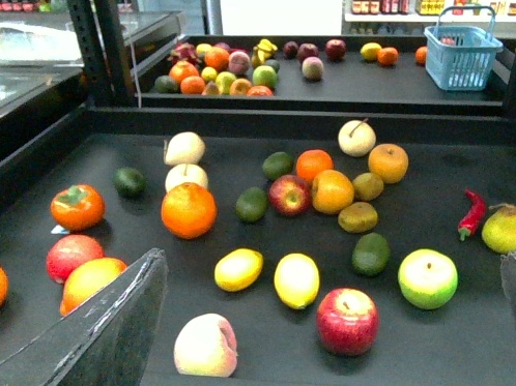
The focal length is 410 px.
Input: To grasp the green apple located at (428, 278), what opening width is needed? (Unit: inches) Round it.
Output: 3 inches
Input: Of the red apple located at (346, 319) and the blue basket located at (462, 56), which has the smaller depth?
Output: The red apple
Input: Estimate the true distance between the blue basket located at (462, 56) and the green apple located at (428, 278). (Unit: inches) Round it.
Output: 39 inches
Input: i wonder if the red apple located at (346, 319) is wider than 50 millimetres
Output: Yes
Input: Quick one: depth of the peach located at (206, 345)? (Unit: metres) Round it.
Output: 0.48 metres
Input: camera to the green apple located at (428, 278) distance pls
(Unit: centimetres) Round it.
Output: 58 centimetres
